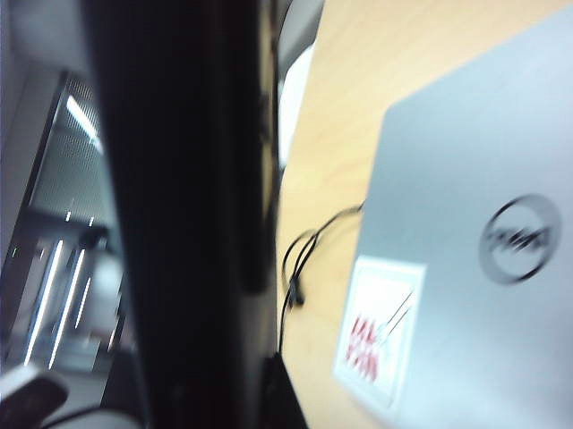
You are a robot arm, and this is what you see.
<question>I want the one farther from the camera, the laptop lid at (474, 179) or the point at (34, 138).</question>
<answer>The point at (34, 138).</answer>
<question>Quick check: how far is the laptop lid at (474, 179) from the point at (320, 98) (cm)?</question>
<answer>Roughly 43.4 cm.</answer>
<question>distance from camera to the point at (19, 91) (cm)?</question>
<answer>Roughly 425.8 cm.</answer>
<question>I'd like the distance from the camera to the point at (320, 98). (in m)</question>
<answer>Roughly 0.628 m.</answer>
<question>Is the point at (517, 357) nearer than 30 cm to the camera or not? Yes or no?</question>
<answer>Yes.</answer>
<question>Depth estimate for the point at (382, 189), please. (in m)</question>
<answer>Roughly 0.325 m.</answer>
